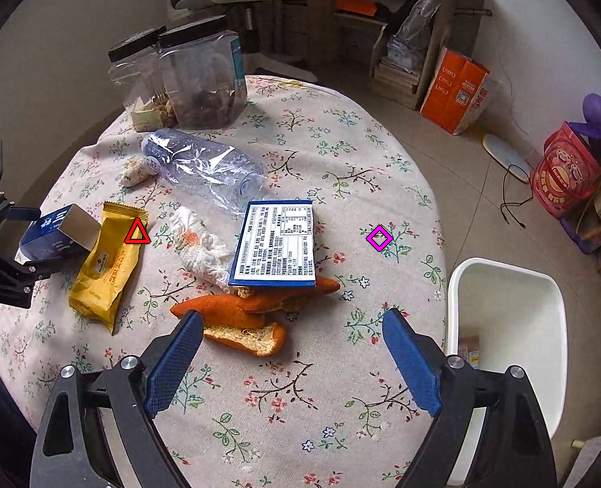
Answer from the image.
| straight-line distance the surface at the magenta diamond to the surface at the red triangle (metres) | 0.24 |
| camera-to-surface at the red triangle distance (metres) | 0.21 |
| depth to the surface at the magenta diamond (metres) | 0.22 |
